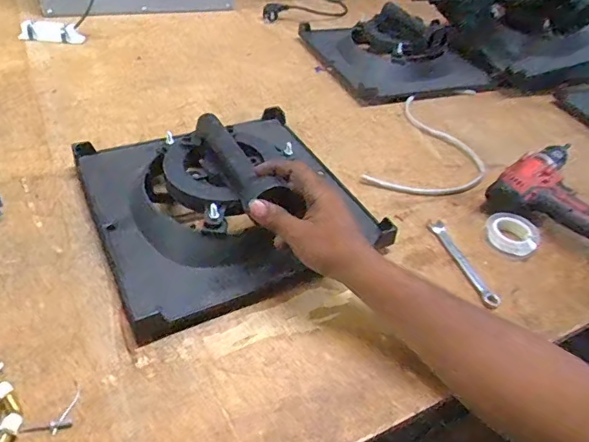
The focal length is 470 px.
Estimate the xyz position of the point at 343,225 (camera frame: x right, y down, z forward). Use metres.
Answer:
(0.043, 0.004, 0.418)

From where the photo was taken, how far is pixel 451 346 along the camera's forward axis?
402 mm

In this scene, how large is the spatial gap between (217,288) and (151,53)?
24.14 inches

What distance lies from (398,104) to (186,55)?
16.38 inches

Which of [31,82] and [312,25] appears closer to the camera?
[31,82]

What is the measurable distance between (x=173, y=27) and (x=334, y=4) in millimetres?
405

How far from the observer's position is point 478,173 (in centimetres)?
68.0

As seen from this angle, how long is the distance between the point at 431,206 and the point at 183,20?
0.725 metres

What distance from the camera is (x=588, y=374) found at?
0.370m

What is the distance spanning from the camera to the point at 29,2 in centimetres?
102.8

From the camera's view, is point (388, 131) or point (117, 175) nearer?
point (117, 175)

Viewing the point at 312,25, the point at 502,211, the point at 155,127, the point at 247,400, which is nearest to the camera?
the point at 247,400

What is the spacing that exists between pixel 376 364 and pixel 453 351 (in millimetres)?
72

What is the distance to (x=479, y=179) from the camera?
66.5 cm

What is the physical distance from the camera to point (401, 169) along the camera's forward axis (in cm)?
67.9

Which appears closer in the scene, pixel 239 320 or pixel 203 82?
pixel 239 320

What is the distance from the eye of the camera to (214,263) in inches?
19.09

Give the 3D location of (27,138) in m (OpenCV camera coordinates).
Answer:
(-0.373, -0.116, 0.656)

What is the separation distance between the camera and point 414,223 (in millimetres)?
592

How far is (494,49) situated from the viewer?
0.988 m

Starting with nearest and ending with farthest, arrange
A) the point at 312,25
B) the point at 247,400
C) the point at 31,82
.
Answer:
the point at 247,400 < the point at 31,82 < the point at 312,25

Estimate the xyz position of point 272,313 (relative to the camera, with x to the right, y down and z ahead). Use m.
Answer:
(-0.022, 0.093, 0.472)

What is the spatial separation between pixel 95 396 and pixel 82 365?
0.035 m
